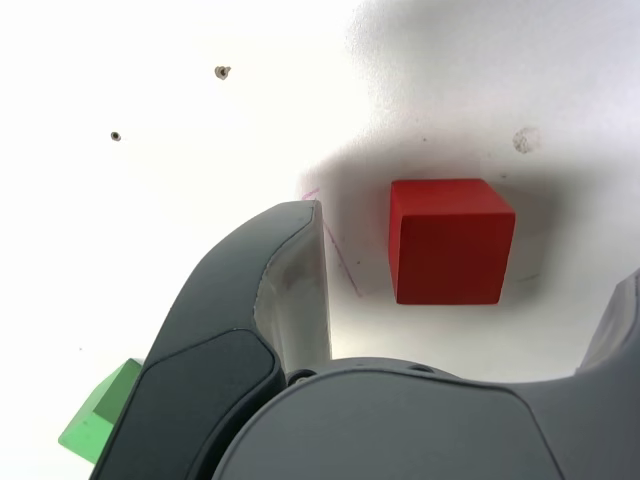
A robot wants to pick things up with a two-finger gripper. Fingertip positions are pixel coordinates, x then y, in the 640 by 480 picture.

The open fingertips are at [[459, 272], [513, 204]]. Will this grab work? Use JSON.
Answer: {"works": false, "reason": "slips"}

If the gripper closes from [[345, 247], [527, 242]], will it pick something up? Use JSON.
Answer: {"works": true}

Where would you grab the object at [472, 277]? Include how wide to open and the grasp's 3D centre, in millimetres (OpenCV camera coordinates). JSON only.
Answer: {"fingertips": [[422, 308], [484, 124]], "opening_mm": 90, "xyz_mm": [58, -6, 171]}

